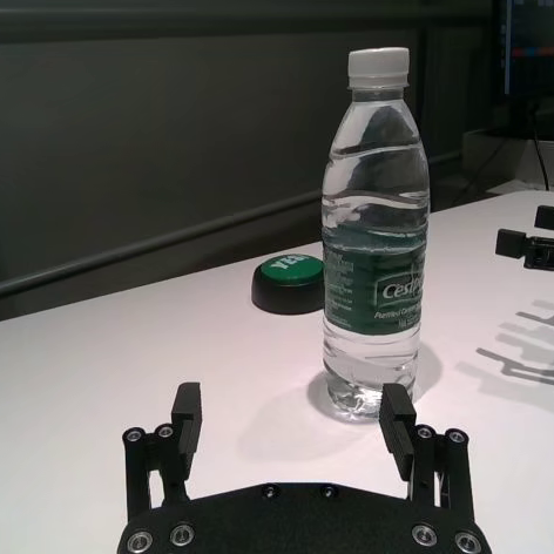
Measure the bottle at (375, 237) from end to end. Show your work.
Actual size: about 22.8 cm
Opposite edges: (375, 49), (375, 417)
Size in pixels = 417 - 49 = 368 px
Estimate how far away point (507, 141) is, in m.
1.136
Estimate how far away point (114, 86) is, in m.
0.875
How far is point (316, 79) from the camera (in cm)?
112.8
